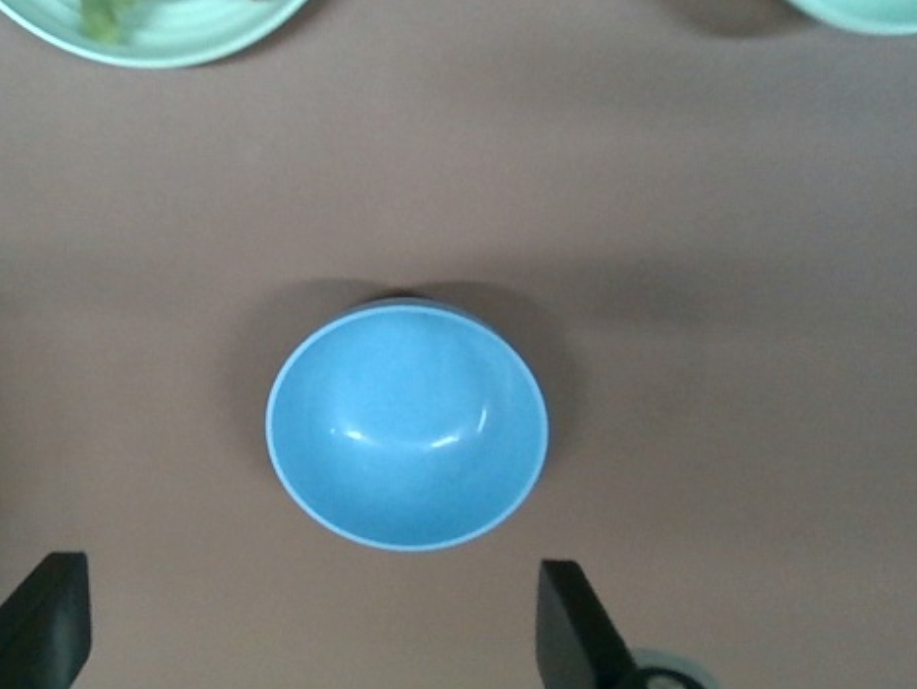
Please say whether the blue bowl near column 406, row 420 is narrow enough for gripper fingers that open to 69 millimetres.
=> No.
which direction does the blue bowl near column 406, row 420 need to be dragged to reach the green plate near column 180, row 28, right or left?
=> left
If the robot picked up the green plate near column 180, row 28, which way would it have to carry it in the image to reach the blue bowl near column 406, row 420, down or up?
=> down
